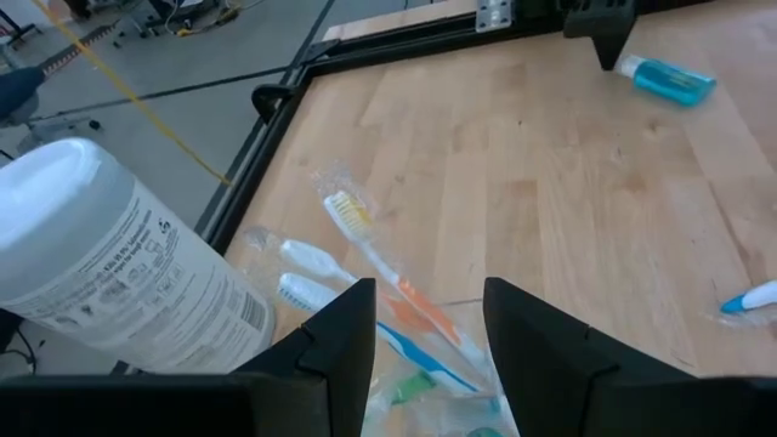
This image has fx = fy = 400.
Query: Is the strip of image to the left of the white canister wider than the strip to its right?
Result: no
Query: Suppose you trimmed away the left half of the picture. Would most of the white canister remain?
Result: no
